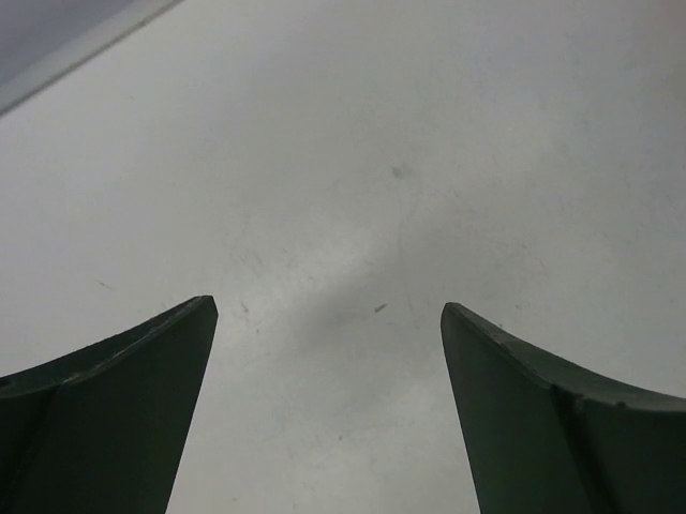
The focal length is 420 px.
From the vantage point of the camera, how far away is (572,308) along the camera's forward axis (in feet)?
1.285

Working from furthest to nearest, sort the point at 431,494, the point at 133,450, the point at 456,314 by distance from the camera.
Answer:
the point at 431,494 → the point at 456,314 → the point at 133,450

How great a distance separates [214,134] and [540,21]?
0.334 meters

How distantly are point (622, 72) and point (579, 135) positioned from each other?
0.077 meters

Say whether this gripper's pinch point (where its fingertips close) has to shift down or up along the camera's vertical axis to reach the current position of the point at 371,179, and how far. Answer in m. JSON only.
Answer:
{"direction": "up", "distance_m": 0.095}

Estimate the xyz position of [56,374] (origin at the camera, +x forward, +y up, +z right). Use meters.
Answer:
(0.080, -0.022, -0.055)

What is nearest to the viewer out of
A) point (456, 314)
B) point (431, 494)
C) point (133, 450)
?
point (133, 450)

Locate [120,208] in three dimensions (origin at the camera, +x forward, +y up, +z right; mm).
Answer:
(392, 50, -206)

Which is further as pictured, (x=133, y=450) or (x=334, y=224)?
(x=334, y=224)

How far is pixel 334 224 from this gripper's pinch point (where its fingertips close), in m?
0.251

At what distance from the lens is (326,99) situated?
40.1 cm

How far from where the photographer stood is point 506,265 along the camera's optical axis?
1.291ft

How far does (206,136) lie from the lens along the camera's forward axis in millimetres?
397

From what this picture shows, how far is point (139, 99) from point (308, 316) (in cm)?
26.2

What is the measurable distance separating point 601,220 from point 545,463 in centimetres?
39.3

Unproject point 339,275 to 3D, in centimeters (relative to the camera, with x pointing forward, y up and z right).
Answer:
(39.2, -1.3, -0.1)

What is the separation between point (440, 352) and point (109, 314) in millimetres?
307

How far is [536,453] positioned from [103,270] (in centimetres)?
40.5

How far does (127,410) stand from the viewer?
91 mm

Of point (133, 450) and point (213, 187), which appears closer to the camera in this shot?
point (133, 450)

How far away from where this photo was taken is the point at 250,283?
15.38 inches

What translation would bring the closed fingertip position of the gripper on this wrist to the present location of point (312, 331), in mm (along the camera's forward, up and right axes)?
(240, -47, -21)

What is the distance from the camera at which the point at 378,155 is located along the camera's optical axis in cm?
39.8

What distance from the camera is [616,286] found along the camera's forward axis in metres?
0.393

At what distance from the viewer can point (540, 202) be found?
0.397 metres

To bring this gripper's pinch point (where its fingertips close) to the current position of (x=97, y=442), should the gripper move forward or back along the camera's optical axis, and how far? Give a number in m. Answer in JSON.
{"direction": "back", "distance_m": 0.069}
